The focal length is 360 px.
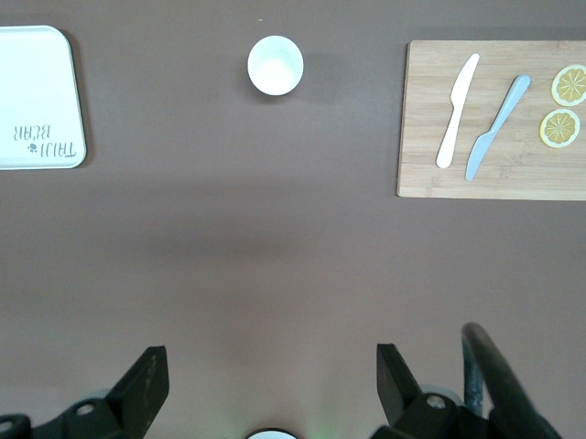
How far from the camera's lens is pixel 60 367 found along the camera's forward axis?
691mm

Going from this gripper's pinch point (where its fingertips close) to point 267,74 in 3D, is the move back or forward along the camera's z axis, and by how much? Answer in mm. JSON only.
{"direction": "forward", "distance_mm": 338}

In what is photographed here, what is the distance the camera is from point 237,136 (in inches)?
22.90

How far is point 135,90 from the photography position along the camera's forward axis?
0.572 meters

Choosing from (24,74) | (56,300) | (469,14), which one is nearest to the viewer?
(469,14)

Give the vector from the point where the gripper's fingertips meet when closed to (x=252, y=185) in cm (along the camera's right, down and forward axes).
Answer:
(-6.2, -12.0, 43.4)

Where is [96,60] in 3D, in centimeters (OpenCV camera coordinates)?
(-31.9, -25.8, 56.4)

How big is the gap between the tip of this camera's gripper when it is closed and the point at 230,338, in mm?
536

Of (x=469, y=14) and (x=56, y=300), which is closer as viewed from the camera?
(x=469, y=14)

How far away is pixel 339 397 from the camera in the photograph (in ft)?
2.236

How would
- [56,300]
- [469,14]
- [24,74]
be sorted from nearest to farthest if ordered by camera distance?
[469,14] < [24,74] < [56,300]

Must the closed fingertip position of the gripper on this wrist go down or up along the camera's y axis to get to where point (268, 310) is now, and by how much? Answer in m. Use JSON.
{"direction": "down", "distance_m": 0.104}

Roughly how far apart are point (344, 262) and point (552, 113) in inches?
15.90

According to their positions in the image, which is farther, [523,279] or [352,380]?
[352,380]

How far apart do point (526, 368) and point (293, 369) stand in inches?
17.07

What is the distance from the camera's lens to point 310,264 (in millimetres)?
625

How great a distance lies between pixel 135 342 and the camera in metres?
0.672

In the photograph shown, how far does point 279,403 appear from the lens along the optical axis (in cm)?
68.9

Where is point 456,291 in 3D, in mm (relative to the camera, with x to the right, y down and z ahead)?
(285, 125, 625)

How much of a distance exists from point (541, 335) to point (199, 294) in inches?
24.68

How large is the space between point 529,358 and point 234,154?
2.133ft

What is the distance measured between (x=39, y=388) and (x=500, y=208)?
3.062 ft

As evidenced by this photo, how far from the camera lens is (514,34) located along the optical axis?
1.744 ft

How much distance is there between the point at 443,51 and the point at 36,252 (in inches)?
30.45

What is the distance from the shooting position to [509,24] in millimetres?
528

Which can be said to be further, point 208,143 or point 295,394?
point 295,394

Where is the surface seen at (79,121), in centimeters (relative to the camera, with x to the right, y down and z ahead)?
(-36.0, -16.6, 58.4)
